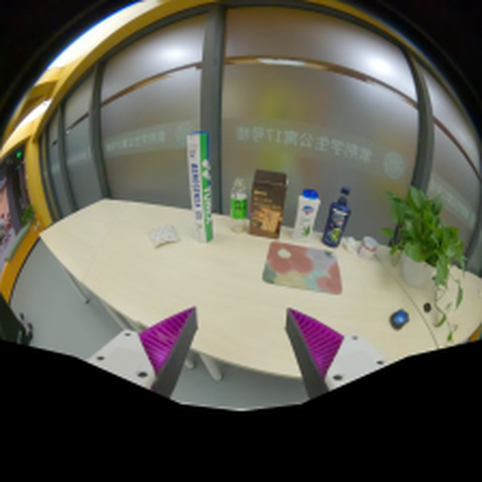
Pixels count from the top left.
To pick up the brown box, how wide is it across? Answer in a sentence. The brown box is roughly 10.5 cm across.
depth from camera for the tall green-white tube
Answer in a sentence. The depth of the tall green-white tube is 56.2 cm.
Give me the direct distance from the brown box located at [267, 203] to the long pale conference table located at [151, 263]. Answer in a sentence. A straight line from the brown box to the long pale conference table would be 45.2 cm long.
